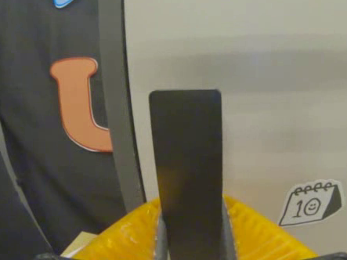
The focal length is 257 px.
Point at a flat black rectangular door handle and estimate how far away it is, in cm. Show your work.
Position in the image: (186, 183)
Endpoints: (158, 186), (223, 185)
Size in pixels = sqrt((223 - 158)**2 + (186 - 185)**2) = 65 px
Real size ~ 2.9 cm
Depth = focal length * real size / size in pixels = 257 * 2.9 / 65 = 11.5 cm
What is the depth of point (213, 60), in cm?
12.6
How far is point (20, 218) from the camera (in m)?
0.70
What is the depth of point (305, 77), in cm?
11.9
